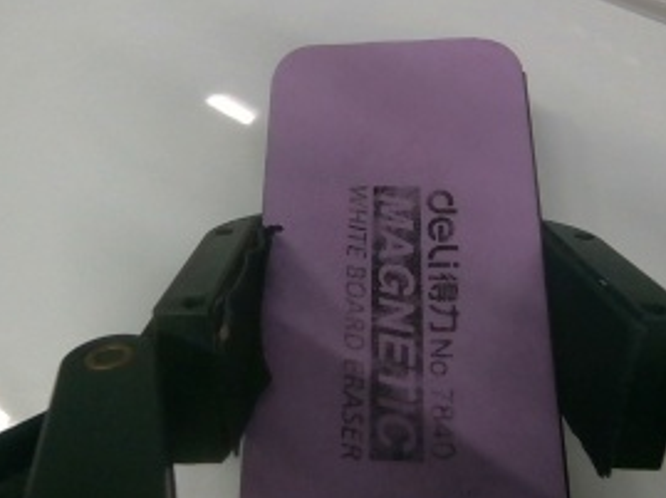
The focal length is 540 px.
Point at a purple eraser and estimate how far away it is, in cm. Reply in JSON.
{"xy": [404, 437], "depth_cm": 7.7}
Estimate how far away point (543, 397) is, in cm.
7.7
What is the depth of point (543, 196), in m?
0.127
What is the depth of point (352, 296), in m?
0.083
